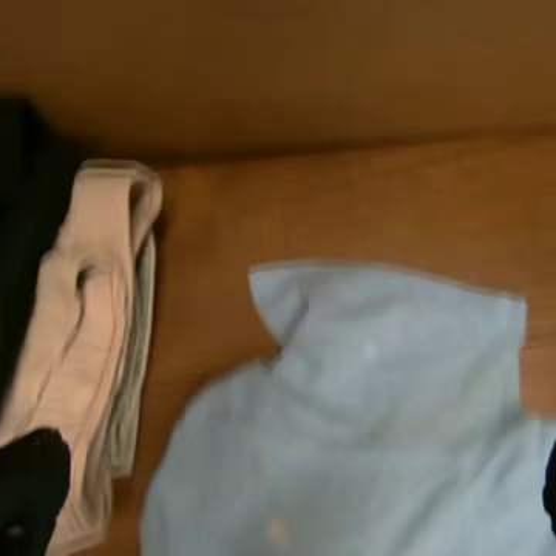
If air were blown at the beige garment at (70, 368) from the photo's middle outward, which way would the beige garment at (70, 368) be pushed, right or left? Left
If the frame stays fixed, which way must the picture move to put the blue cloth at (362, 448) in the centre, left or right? Left
